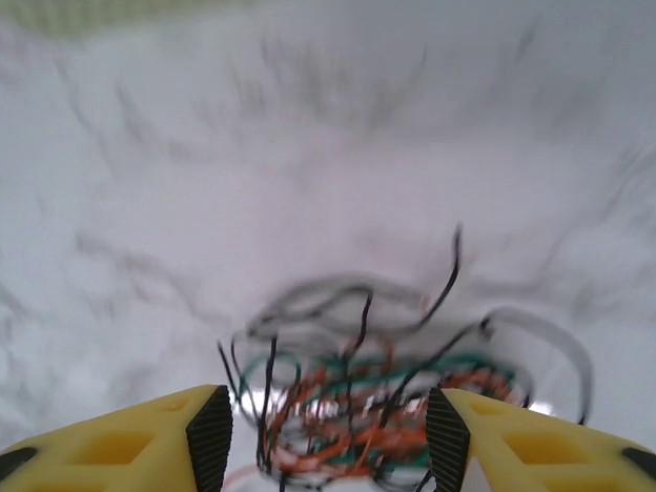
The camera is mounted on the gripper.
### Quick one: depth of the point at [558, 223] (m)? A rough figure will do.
0.21 metres.

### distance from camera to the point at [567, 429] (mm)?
70 millimetres.

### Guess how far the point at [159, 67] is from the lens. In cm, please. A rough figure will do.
26 centimetres.

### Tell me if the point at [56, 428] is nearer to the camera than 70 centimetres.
Yes.

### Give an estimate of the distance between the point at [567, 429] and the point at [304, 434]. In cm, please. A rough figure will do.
21 centimetres.

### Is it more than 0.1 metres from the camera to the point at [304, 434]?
Yes.

